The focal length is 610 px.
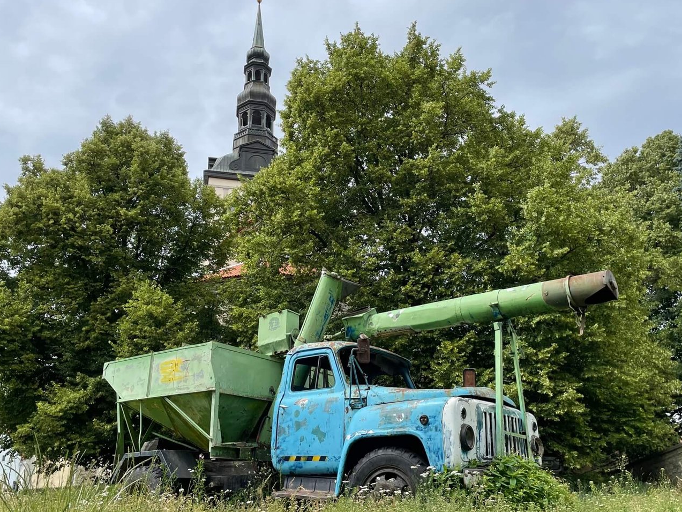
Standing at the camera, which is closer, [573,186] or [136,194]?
[573,186]

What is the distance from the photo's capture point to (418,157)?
16210 mm

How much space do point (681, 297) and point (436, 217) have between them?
12.5 metres

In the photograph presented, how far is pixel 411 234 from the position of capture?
15.5 metres

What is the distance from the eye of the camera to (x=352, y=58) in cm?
1695

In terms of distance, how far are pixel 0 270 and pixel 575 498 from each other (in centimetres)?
1848

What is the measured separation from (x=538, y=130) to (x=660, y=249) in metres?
6.88

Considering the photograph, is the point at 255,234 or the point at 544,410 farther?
the point at 255,234

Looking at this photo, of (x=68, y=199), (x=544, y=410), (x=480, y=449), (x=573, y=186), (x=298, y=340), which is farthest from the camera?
(x=68, y=199)

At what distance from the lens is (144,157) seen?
20.3m

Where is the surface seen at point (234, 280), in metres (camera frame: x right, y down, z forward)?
(-3.12, 0.71, 18.06)

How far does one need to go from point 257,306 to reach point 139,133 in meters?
9.70

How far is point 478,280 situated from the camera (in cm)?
1441

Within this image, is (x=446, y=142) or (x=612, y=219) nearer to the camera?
(x=612, y=219)

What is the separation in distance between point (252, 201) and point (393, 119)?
4.49 meters

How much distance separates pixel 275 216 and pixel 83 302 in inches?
293

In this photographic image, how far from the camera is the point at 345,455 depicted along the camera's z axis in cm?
764

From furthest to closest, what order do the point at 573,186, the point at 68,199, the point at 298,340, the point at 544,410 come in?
the point at 68,199 → the point at 573,186 → the point at 544,410 → the point at 298,340

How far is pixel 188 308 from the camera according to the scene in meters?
18.8

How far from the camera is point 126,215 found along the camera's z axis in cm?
1869

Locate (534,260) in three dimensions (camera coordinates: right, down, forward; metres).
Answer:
(4.04, 0.09, 12.56)

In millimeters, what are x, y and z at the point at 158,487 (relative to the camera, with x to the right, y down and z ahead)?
(-2056, 2603, 6924)

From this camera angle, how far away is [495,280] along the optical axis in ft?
46.8
